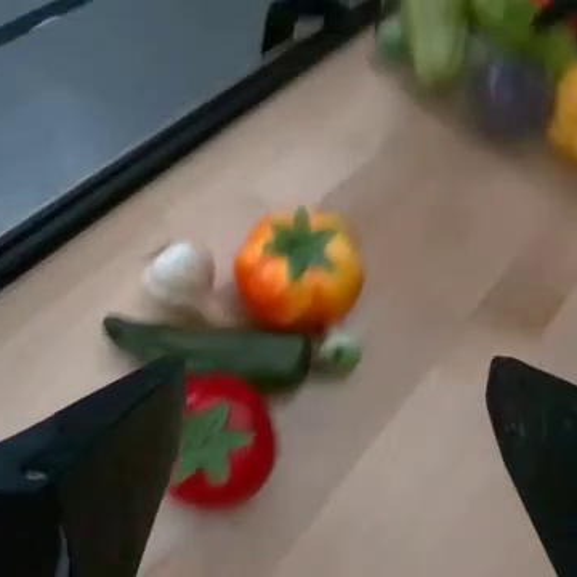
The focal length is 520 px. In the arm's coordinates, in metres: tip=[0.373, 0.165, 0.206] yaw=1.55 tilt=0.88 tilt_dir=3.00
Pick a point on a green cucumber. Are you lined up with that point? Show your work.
Green cucumber: at (212, 348)
Going straight down, the gripper lands at: (248, 503)
Error right in the image ≈ -0.022 m
Error up in the image ≈ 0.085 m
Image right, in the arm's axes = (cos(yaw), sin(yaw)) = (cos(1.55), sin(1.55)) = (0.021, 1.000)
Image up, in the arm's axes = (-sin(yaw), cos(yaw)) = (-1.000, 0.021)
Move = error right × image right + error up × image up = -0.022 × (0.021, 1.000) + 0.085 × (-1.000, 0.021) = (-0.085, -0.020) m
New position = tip + move = (0.373, 0.165) + (-0.085, -0.020) = (0.288, 0.145) m
Length of the move = √((-0.085)² + (-0.020)²) = 0.087 m
Lined up (within 0.02 m)? 0.087 ≥ 0.02, so no
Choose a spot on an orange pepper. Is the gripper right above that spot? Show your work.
Orange pepper: at (298, 268)
Going straight down, the gripper lands at: (248, 503)
Error right in the image ≈ 0.023 m
Error up in the image ≈ 0.124 m
Image right, in the arm's axes = (cos(yaw), sin(yaw)) = (cos(1.55), sin(1.55)) = (0.021, 1.000)
Image up, in the arm's axes = (-sin(yaw), cos(yaw)) = (-1.000, 0.021)
Move = error right × image right + error up × image up = 0.023 × (0.021, 1.000) + 0.124 × (-1.000, 0.021) = (-0.124, 0.026) m
New position = tip + move = (0.373, 0.165) + (-0.124, 0.026) = (0.249, 0.191) m
Length of the move = √((-0.124)² + 0.026²) = 0.127 m
Lined up (within 0.02 m)? 0.127 ≥ 0.02, so no
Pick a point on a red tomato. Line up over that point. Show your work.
Red tomato: at (221, 446)
Going straight down, the gripper lands at: (248, 503)
Error right in the image ≈ -0.014 m
Error up in the image ≈ 0.022 m
Image right, in the arm's axes = (cos(yaw), sin(yaw)) = (cos(1.55), sin(1.55)) = (0.021, 1.000)
Image up, in the arm's axes = (-sin(yaw), cos(yaw)) = (-1.000, 0.021)
Move = error right × image right + error up × image up = -0.014 × (0.021, 1.000) + 0.022 × (-1.000, 0.021) = (-0.022, -0.014) m
New position = tip + move = (0.373, 0.165) + (-0.022, -0.014) = (0.351, 0.151) m
Length of the move = √((-0.022)² + (-0.014)²) = 0.026 m
Lined up already (within 0.02 m)? 0.026 ≥ 0.02, so no
